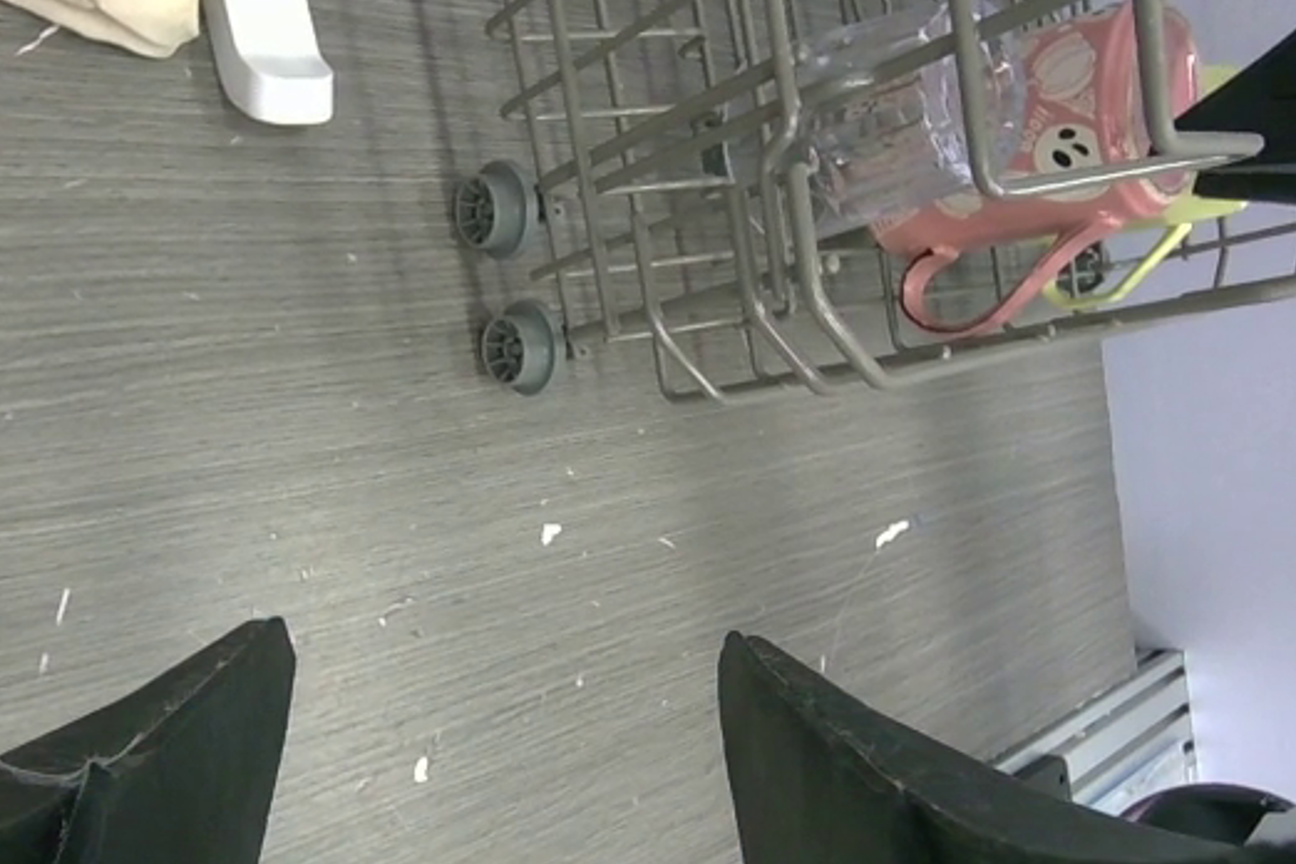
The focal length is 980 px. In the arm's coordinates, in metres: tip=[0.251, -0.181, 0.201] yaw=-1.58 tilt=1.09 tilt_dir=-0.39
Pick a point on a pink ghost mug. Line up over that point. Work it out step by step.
Pink ghost mug: at (1081, 110)
Going straight down, the gripper lands at: (160, 629)
Offset right in the picture ~ 0.301 m
Offset up in the picture ~ 0.203 m
Picture right, in the arm's axes = (cos(yaw), sin(yaw)) = (cos(-1.58), sin(-1.58)) = (-0.009, -1.000)
Picture up, in the arm's axes = (-sin(yaw), cos(yaw)) = (1.000, -0.009)
Move = offset right * picture right + offset up * picture up = 0.301 * (-0.009, -1.000) + 0.203 * (1.000, -0.009) = (0.200, -0.303) m
Goal = tip + move = (0.251, -0.181) + (0.200, -0.303) = (0.451, -0.484) m
Length of the move = sqrt(0.200**2 + (-0.303)**2) = 0.363 m
Lined up before moving (within 0.02 m)? 0.363 >= 0.02, so no
